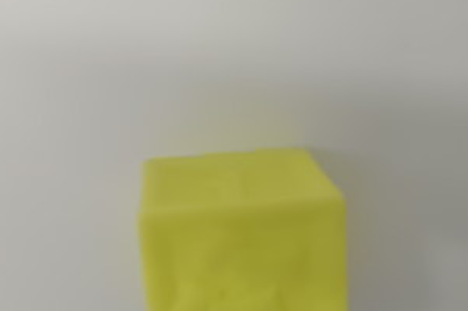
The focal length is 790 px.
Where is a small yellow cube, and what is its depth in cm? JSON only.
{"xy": [243, 229], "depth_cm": 20.9}
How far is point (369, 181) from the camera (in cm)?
25.6
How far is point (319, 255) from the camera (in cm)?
21.2
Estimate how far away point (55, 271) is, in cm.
26.5
